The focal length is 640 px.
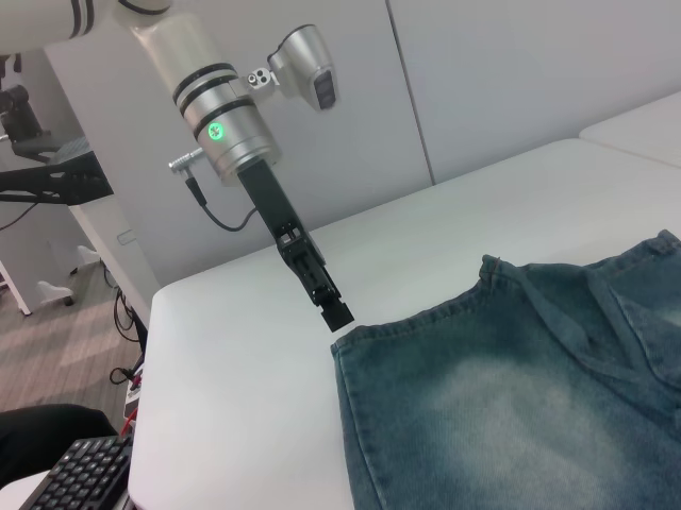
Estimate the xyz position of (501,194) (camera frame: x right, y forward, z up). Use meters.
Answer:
(0.179, 0.751, 0.072)

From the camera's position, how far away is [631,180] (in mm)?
672

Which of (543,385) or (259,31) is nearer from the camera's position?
(543,385)

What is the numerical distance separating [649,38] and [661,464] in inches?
26.18

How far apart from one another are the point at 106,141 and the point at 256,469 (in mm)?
475

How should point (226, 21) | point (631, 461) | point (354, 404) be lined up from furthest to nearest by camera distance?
point (226, 21), point (354, 404), point (631, 461)

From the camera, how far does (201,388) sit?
22.38 inches

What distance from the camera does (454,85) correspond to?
80.6cm

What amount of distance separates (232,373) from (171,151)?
325 millimetres

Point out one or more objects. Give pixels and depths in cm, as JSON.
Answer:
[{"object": "keyboard", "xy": [64, 472], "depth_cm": 52.7}]

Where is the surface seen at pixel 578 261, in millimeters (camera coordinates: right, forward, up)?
(198, 558, -5)

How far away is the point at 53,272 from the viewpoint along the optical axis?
3.230 meters

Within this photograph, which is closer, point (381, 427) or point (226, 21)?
point (381, 427)

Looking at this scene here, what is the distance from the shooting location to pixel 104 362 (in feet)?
7.700

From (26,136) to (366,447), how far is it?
2051 millimetres

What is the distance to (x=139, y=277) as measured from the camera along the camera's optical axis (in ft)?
5.610

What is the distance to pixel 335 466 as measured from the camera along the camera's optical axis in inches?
16.62

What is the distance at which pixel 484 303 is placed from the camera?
0.534 m
